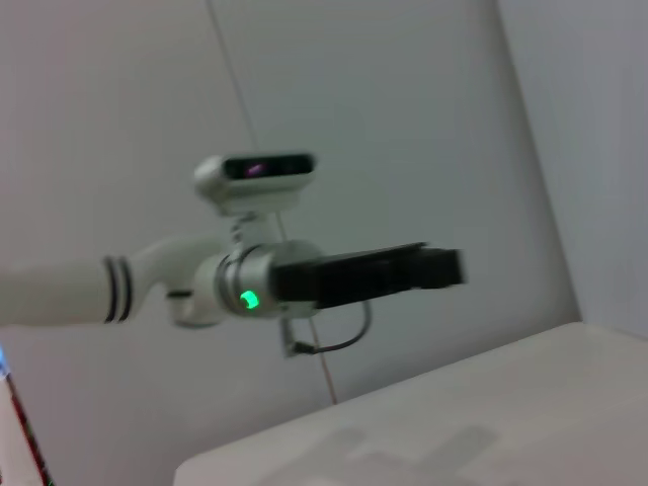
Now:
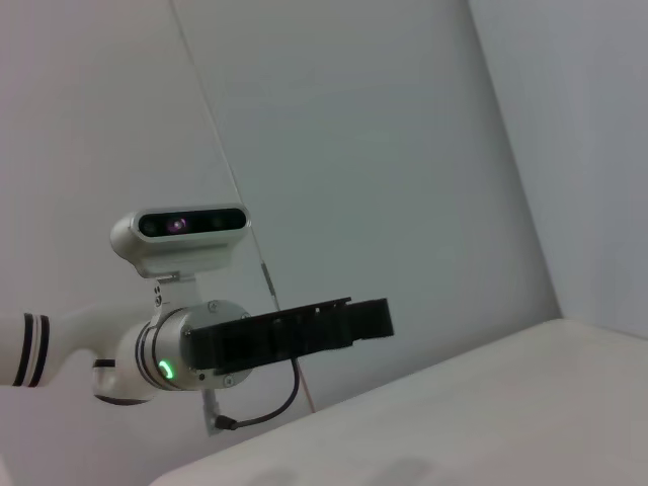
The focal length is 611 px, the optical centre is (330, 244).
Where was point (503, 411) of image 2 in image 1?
[524, 411]
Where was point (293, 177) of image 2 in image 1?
[323, 175]
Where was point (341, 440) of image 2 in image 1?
[365, 432]
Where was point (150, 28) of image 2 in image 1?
[190, 27]
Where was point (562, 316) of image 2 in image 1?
[582, 319]
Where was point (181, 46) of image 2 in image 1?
[220, 44]
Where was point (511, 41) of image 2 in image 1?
[544, 47]
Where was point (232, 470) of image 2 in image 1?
[258, 456]
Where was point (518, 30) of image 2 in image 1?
[551, 38]
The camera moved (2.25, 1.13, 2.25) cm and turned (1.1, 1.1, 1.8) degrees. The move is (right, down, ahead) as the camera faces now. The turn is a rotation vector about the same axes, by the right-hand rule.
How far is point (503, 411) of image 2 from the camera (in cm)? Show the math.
Same point in image 1: (524, 411)
Lens distortion: small
Corrected for the turn = (524, 411) rotated by (-1.1, -1.1, -1.8) degrees = (517, 417)
Parallax in x = 517 - 503 = 14 px
Pixels from centre = 517 - 330 = 187 px
Depth = (focal length × move right - pixels from centre × move ahead) / parallax = (611 × 2.25 - 187 × 2.25) / 14 = (1374.75 - 420.75) / 14 = 954 / 14 = 68.1 cm
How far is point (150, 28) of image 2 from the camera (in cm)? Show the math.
Same point in image 1: (190, 27)
Lens distortion: small
Corrected for the turn = (190, 27) rotated by (-1.1, -1.1, -1.8) degrees = (172, 44)
Parallax in x = 172 - 150 = 22 px
Pixels from centre = 172 - 330 = -158 px
Depth = (focal length × move right - pixels from centre × move ahead) / parallax = (611 × 2.25 - (-158) × 2.25) / 22 = (1374.75 - (-355.5)) / 22 = 1730.25 / 22 = 78.6 cm
